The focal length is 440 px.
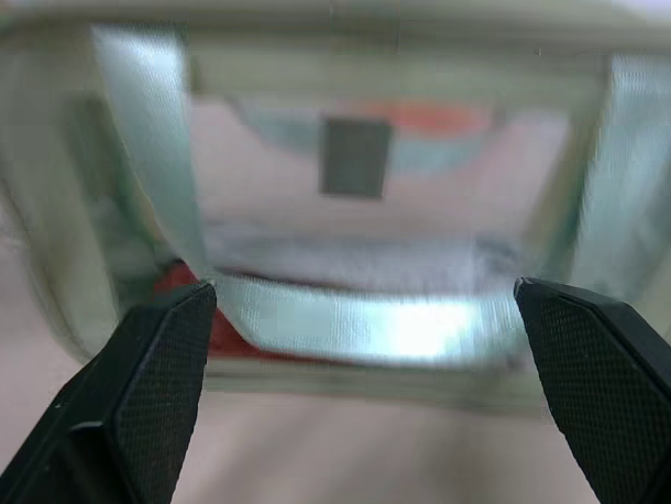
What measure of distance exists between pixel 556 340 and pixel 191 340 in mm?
70

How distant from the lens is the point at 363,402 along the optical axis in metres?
0.164

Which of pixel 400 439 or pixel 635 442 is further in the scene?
pixel 400 439

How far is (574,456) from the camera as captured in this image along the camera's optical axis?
0.078 meters

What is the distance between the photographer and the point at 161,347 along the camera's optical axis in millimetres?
69

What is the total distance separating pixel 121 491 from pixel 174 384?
17mm

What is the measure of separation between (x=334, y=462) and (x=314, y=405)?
2.1 cm

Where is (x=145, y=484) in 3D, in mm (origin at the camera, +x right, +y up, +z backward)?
(-28, -35, -64)

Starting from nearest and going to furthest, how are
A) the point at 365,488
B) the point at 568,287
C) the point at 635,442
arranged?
the point at 635,442 < the point at 568,287 < the point at 365,488

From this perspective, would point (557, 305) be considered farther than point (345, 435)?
No

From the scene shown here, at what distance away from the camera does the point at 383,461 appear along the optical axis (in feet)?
0.495

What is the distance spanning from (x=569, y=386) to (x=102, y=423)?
7.7cm

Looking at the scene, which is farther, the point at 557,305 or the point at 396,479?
the point at 396,479

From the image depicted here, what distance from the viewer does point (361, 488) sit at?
14.5 cm

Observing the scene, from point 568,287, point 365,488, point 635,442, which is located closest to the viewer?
point 635,442

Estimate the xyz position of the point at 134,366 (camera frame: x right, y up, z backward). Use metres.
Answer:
(-0.029, -0.017, -0.062)

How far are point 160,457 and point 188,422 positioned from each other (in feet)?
0.043

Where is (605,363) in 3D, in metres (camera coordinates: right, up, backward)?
(0.043, -0.018, -0.070)

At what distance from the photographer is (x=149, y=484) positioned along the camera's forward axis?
0.211ft

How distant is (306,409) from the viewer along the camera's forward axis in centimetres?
16.1

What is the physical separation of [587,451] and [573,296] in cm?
2.7

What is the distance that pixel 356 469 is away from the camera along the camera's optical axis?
0.489 ft

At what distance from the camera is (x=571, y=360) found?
0.079m
